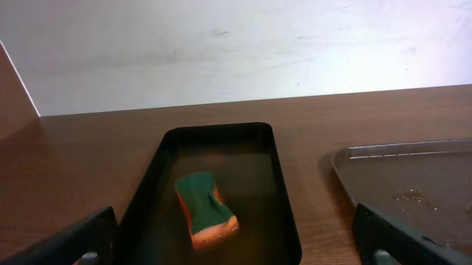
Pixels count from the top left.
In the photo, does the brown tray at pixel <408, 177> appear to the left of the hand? No
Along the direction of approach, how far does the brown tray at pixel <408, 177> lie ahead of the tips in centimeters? 20 centimeters
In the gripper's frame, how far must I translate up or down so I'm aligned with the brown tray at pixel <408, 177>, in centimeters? Down: 13 centimeters
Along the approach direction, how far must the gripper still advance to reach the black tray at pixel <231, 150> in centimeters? 30 centimeters
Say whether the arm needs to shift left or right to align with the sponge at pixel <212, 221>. Left
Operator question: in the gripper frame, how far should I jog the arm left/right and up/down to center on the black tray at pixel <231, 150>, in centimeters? Left: 1 centimeter, then down: 14 centimeters
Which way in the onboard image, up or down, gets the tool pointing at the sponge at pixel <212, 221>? Down
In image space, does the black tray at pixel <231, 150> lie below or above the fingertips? Above
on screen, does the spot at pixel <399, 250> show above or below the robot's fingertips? Below
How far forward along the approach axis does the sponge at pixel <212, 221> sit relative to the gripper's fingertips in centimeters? 13 centimeters
